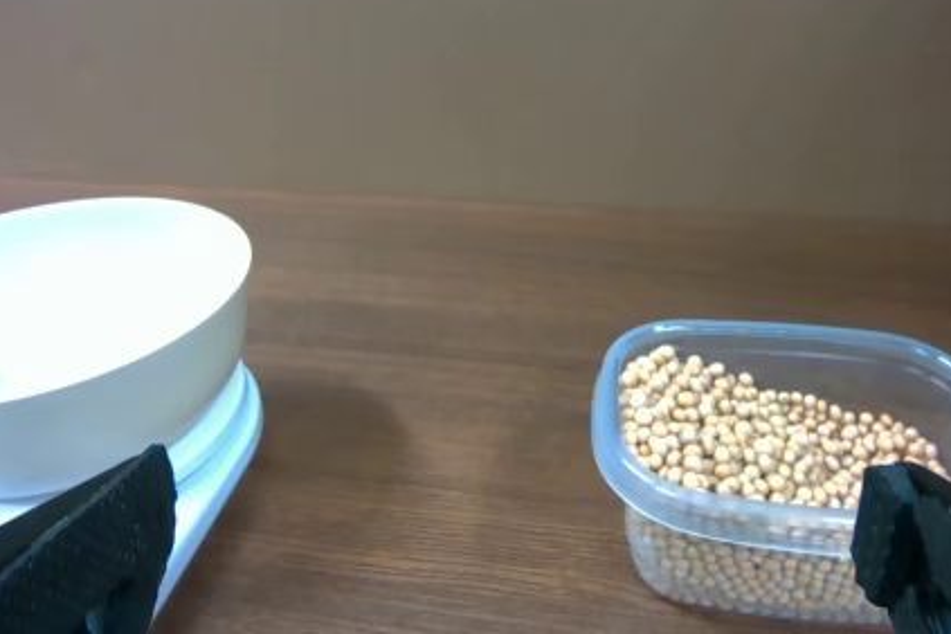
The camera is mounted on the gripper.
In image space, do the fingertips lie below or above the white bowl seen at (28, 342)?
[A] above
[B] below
B
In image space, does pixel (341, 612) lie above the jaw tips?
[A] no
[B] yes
A
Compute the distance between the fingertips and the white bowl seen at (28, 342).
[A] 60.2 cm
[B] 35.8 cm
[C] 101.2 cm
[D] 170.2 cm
B
